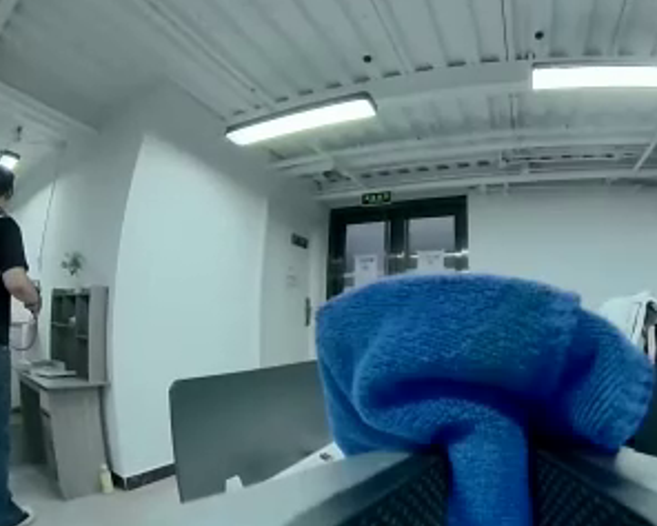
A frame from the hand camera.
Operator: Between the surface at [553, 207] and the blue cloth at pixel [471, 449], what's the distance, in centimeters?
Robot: about 405.7 centimeters
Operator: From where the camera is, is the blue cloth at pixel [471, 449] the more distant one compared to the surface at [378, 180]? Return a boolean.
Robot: false
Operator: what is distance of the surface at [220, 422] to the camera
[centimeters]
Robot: about 61.3 centimeters
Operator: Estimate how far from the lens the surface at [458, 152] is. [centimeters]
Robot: about 296.1 centimeters
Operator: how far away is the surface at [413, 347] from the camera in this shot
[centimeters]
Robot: about 8.8 centimeters
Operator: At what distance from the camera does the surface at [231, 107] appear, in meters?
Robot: about 3.025 meters
